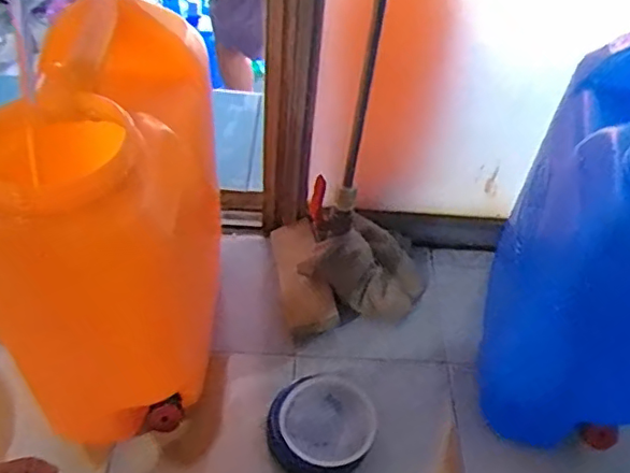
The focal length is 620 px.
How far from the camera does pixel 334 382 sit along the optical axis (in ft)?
2.565

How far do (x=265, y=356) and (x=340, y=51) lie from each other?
0.393 metres

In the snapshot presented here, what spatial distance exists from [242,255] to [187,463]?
31.7 cm

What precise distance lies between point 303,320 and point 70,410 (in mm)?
340

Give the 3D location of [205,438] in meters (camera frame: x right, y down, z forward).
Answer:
(-0.127, 0.235, 0.737)

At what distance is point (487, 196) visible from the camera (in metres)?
0.896

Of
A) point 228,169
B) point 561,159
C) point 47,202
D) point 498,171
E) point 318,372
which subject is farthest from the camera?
point 228,169

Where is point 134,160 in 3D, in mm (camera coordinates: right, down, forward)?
(-134, -57, 465)

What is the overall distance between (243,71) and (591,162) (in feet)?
6.617

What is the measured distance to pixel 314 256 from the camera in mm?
832

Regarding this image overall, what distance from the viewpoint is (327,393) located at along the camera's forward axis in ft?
2.529

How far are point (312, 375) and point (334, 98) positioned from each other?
1.132 ft

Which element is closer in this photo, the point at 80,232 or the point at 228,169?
the point at 80,232

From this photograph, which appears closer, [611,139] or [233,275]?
[611,139]

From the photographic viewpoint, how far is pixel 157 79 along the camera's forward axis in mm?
638

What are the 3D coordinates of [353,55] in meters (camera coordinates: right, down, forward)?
(0.043, -0.205, 0.697)

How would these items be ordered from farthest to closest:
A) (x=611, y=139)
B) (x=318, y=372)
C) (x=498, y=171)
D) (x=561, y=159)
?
(x=498, y=171) → (x=318, y=372) → (x=561, y=159) → (x=611, y=139)

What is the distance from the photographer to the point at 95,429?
658 mm

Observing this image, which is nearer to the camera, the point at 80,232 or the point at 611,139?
the point at 80,232

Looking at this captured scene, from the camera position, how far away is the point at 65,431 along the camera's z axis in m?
0.648

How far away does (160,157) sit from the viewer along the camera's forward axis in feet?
1.596

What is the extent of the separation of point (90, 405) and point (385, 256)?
44.8 centimetres

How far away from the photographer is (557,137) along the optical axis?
0.672 metres
